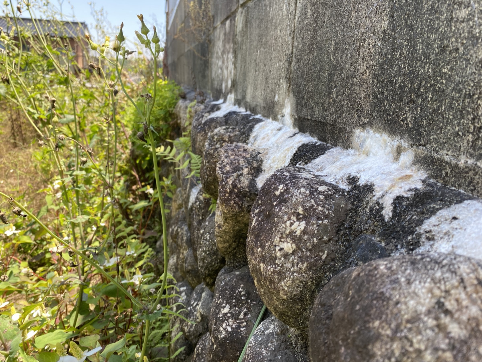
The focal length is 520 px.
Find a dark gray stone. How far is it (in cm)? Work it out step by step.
Pixel: (294, 241)
Edge pixels: (286, 323), (303, 170)
Apparent size = sqrt((303 - 286)**2 + (323 - 170)**2) = 154 px
Real size ~ 25.0 cm
Depth = focal length * real size / apparent size = 520 * 25.0 / 154 = 84.4 cm
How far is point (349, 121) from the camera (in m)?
0.98
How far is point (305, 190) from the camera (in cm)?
85.4
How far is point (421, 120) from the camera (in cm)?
79.7
